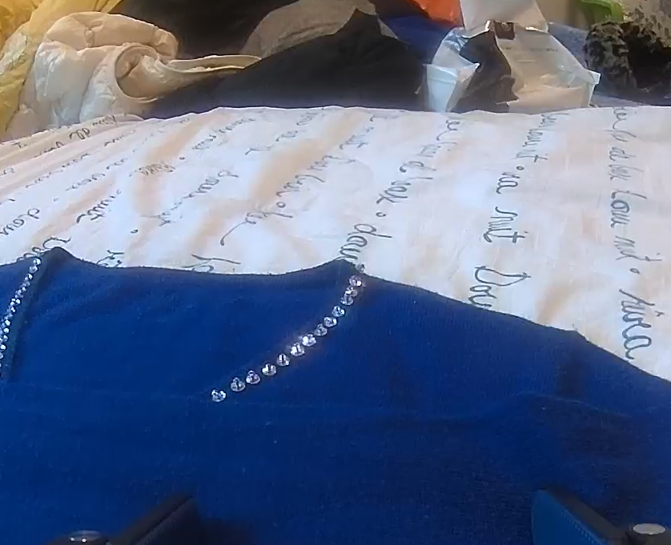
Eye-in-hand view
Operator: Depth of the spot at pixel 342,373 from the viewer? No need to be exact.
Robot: Looks like 20 centimeters.
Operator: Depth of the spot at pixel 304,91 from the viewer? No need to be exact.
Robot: Looks like 61 centimeters.
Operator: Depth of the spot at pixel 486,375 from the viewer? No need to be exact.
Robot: Looks like 19 centimeters.
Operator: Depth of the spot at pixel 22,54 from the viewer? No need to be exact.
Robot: Looks like 68 centimeters.
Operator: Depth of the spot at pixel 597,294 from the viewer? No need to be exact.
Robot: Looks like 23 centimeters.
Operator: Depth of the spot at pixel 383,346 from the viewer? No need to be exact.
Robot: Looks like 21 centimeters.
